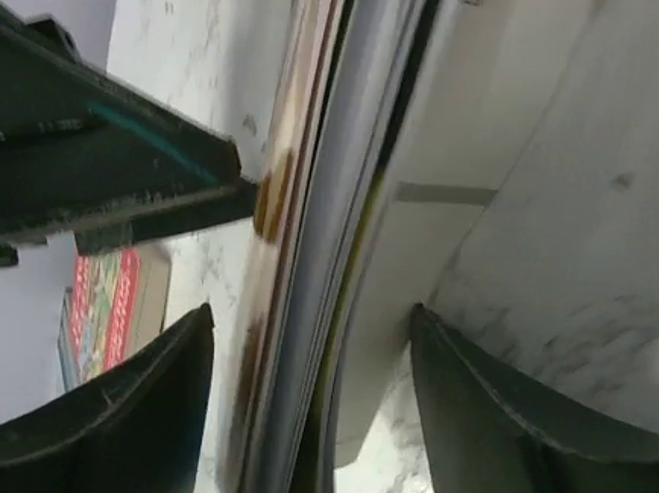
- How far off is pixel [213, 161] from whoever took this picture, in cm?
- approximately 15.1 cm
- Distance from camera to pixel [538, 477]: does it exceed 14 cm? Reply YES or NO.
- NO
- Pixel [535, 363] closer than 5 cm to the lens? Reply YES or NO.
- NO
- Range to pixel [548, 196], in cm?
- approximately 12.3 cm
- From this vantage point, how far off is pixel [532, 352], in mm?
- approximately 125 mm
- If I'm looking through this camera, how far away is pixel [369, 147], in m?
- approximately 0.114 m
